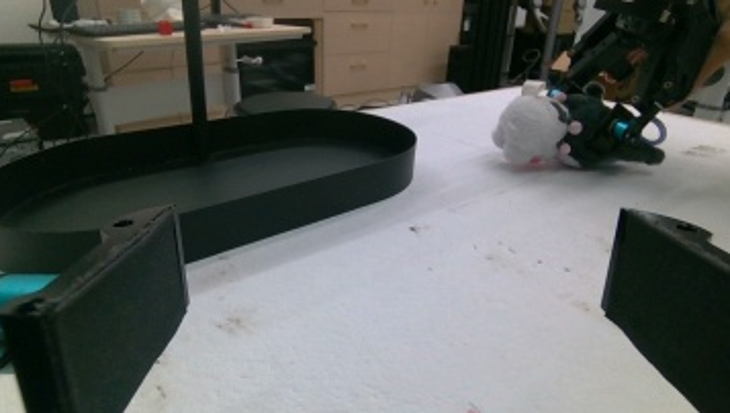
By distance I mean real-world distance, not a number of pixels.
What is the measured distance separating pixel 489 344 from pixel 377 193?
0.142 m

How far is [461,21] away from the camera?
354.4 cm

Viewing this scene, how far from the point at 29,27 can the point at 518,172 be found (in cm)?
306.6

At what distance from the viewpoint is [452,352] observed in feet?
0.607

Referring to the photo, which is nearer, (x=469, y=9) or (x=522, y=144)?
(x=522, y=144)

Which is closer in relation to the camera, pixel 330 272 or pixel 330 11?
pixel 330 272

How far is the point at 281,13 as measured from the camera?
102.82 inches

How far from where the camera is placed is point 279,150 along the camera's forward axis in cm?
39.3

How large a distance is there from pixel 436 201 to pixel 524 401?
171 millimetres

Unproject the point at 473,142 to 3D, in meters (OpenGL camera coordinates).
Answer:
(0.108, 0.064, -0.446)

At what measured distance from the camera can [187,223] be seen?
0.732 feet

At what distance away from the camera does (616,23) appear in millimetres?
367

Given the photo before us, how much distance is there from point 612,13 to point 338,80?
9.211ft

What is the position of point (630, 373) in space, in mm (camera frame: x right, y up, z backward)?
(105, -66, -179)

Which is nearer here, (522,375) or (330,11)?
(522,375)

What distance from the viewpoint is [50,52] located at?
219.4cm

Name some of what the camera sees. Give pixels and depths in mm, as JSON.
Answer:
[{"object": "plush toy", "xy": [528, 131], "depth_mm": 349}]

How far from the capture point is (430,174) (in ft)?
1.190
